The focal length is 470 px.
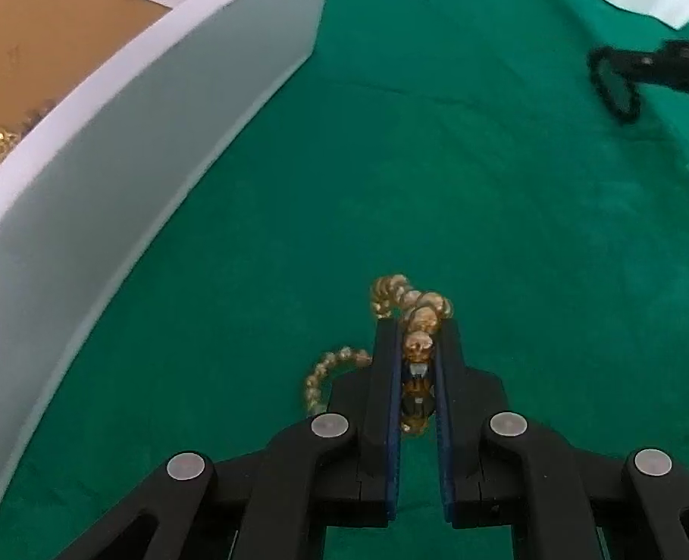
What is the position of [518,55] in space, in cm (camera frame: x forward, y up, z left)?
(34.5, 19.1, -14.6)

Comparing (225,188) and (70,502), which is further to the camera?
(225,188)

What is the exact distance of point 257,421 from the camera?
0.19m

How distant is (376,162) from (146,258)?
14.1cm

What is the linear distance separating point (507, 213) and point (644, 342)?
12.4 cm

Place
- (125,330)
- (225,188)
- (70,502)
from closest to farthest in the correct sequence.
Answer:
(70,502)
(125,330)
(225,188)

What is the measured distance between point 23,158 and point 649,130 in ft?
1.48

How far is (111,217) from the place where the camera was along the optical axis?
170mm

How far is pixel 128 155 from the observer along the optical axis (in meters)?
0.16

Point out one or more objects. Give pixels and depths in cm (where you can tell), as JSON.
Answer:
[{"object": "black bracelet", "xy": [614, 107]}, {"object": "gold bead bracelet", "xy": [418, 311]}, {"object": "white box", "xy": [137, 137], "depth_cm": 15.9}]

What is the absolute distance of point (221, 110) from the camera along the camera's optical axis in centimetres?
21.8

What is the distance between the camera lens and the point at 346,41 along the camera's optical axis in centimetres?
31.0

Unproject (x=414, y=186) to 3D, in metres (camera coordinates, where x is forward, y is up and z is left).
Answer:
(0.264, 0.054, -0.040)

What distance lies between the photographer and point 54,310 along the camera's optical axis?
6.13 inches

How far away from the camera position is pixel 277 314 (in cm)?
21.6

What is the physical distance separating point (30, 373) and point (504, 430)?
17.3 centimetres

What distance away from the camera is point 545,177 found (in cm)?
29.0
